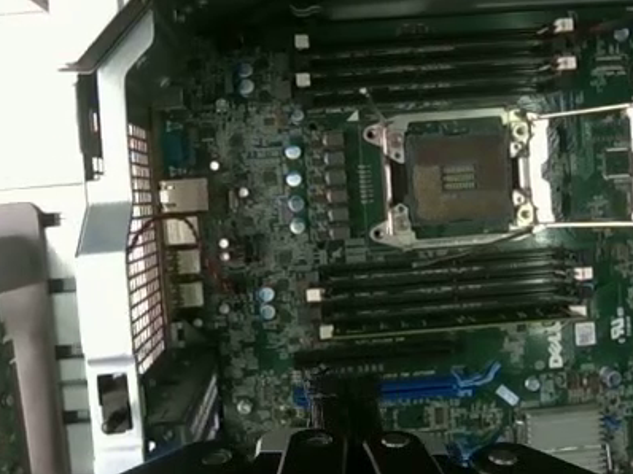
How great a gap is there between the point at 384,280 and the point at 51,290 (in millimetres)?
196

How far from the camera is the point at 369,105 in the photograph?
349 millimetres

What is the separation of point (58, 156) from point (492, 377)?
11.15 inches

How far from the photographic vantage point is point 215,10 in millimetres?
308

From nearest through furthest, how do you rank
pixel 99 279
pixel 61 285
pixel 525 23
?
pixel 99 279
pixel 525 23
pixel 61 285

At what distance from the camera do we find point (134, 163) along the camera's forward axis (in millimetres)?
287

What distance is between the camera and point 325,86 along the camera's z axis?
0.344 metres

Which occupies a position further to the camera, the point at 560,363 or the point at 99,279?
the point at 560,363

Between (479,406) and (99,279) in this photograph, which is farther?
(479,406)

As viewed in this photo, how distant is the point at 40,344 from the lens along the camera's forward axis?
1.212 feet

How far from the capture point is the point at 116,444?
8.15 inches

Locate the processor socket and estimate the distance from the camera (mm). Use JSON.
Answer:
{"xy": [454, 178], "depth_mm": 352}

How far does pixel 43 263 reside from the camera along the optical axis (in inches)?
14.45

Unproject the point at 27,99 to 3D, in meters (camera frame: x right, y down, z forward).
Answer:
(-0.170, -0.081, 0.361)

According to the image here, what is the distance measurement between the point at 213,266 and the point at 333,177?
83 millimetres

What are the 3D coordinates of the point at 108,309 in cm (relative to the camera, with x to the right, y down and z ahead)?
(-6.7, 2.3, 20.3)

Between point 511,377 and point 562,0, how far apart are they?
0.214 meters

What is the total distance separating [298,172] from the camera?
34.9 centimetres
